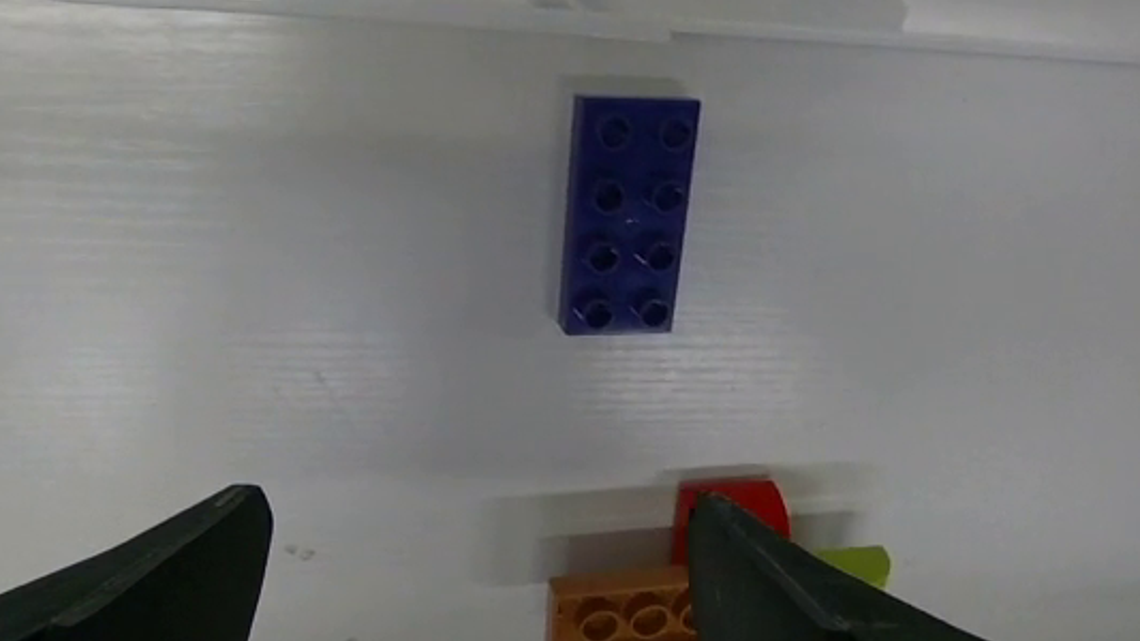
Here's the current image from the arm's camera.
### In this photo, would you say the orange-brown lego at (627, 618) is down or up from the blue-purple lego at (629, 214)?
down

### With the gripper camera view in mind, would the blue-purple lego at (629, 214) be wider than 5 cm? Answer yes or no.
no

